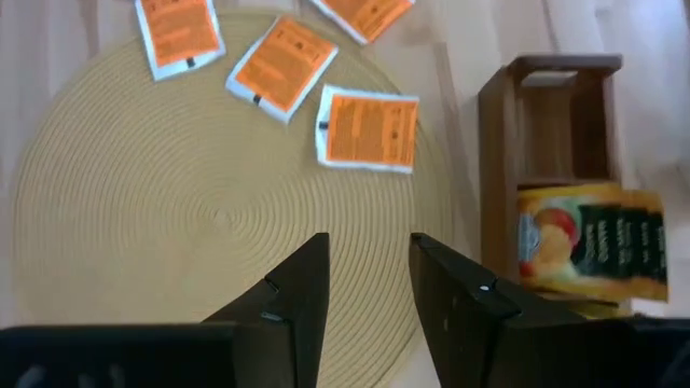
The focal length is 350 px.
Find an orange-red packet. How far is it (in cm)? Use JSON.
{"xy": [178, 22], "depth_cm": 30.6}
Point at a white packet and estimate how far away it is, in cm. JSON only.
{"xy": [394, 107], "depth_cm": 28.8}
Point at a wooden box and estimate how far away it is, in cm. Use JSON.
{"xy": [547, 127], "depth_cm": 28.0}
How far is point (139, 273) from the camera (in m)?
0.284
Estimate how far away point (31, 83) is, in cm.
31.0
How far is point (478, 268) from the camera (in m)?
0.081
